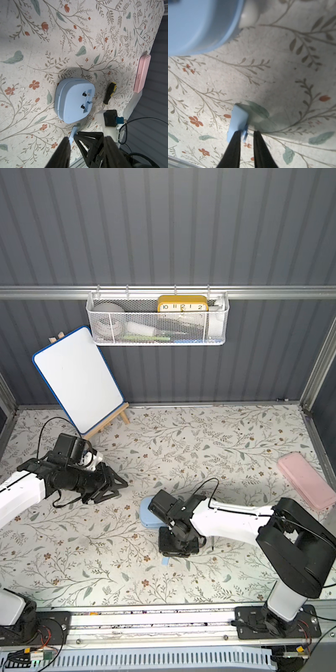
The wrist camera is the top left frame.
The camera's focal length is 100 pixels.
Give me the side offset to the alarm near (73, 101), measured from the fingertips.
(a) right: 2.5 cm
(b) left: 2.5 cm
(b) left: 2.5 cm
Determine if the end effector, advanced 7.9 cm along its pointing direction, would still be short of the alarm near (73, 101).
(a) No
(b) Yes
(b) Yes
